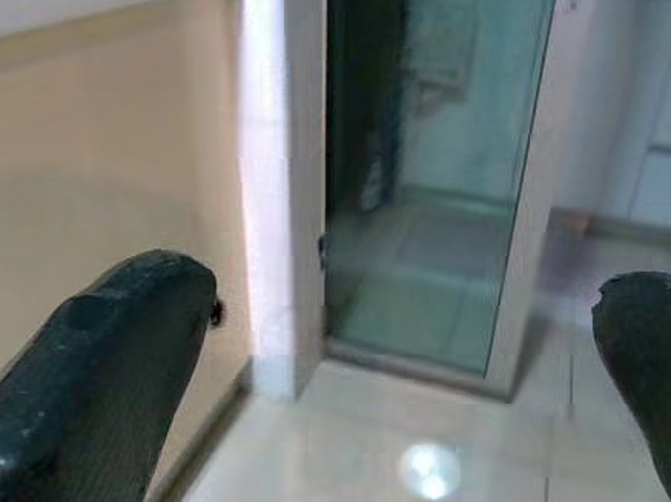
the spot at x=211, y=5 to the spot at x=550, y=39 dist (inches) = 18.3
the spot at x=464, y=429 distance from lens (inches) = 44.3
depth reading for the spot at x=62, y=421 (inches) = 2.5
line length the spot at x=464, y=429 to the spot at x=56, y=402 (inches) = 44.7
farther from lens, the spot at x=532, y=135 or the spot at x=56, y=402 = spot at x=532, y=135
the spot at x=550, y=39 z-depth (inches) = 33.5
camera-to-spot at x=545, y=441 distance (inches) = 43.4
